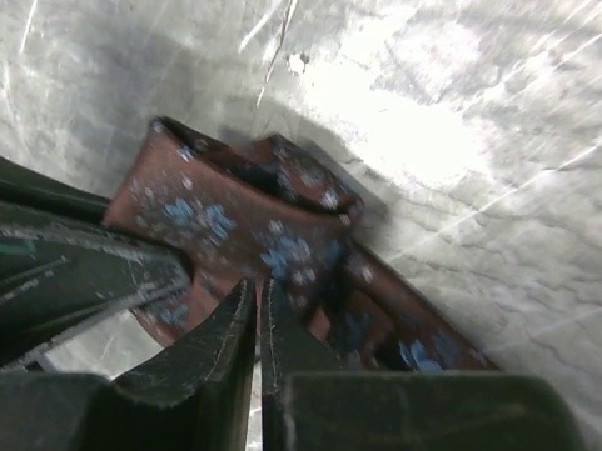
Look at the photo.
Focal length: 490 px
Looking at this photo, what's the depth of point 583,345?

0.124 m

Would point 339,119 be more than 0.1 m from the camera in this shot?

yep

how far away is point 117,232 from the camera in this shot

0.153 m

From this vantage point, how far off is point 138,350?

0.247 m

